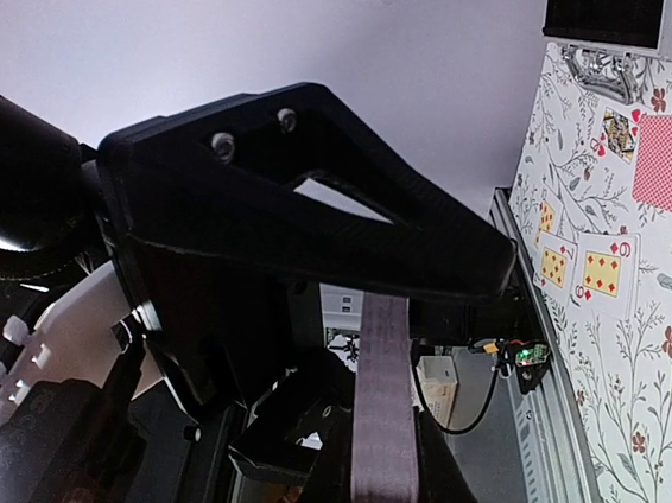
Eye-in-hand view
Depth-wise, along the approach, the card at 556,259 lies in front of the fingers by 27.5 centimeters.
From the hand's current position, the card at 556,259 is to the right.
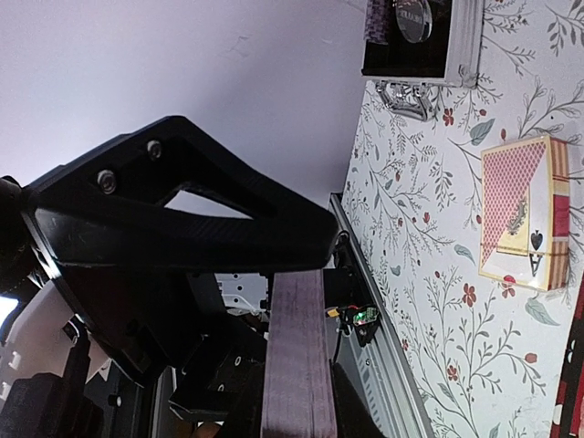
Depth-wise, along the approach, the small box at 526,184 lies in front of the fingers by 8.4 centimeters.
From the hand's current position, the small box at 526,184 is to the right.
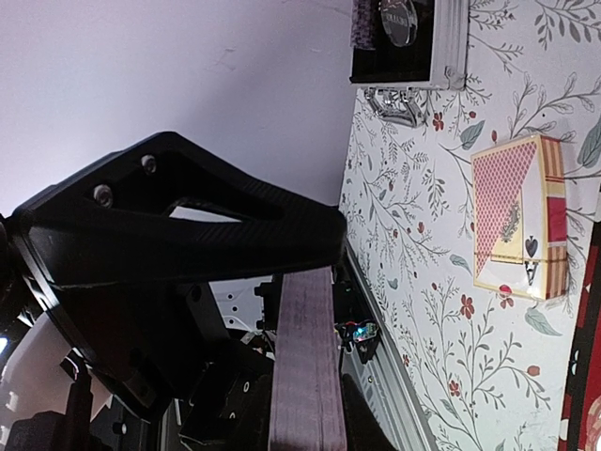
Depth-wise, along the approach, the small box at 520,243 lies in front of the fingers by 7.1 centimeters.
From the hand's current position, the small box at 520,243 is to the right.
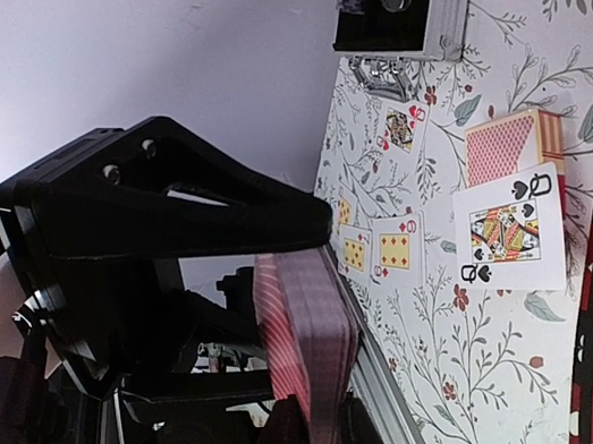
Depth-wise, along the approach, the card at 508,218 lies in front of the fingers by 11.3 centimeters.
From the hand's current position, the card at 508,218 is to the right.
